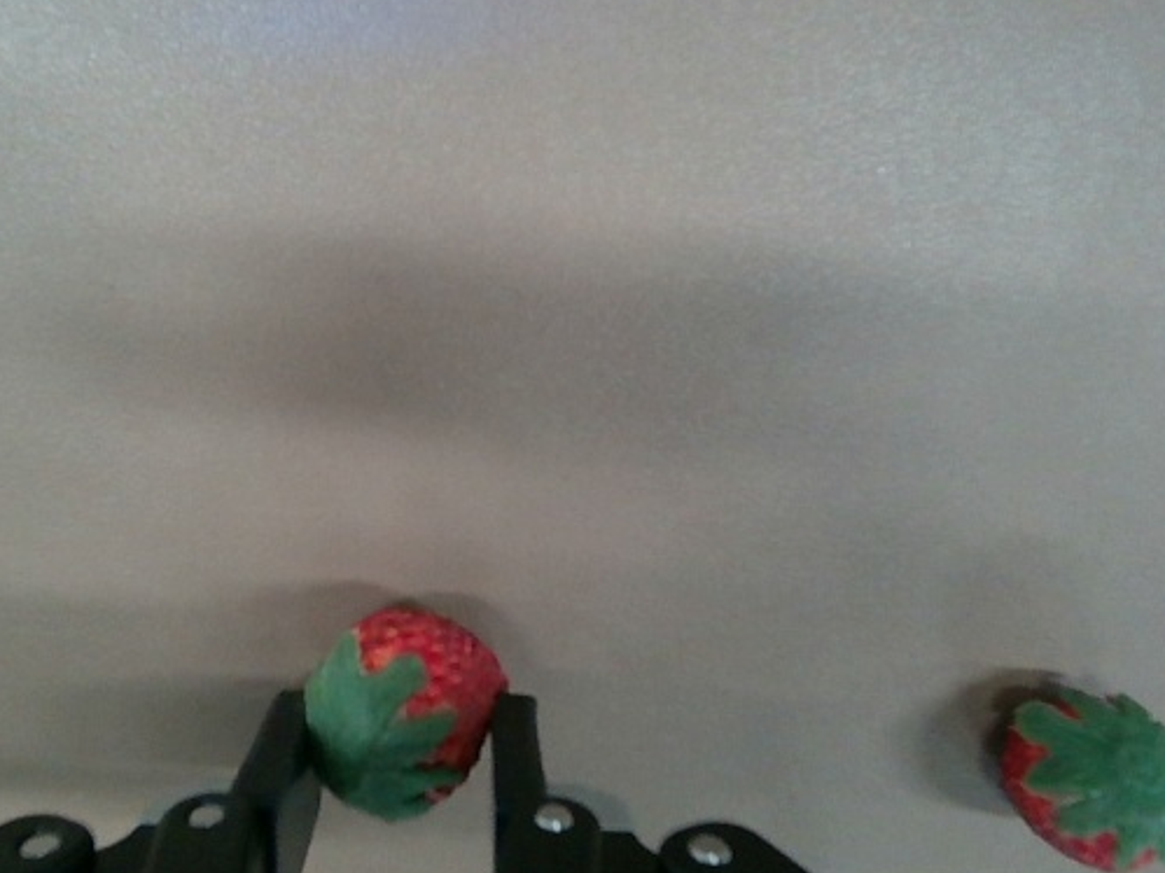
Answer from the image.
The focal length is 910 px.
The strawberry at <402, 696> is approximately 2.9 centimetres in width.
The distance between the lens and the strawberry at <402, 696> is 13.9 centimetres.
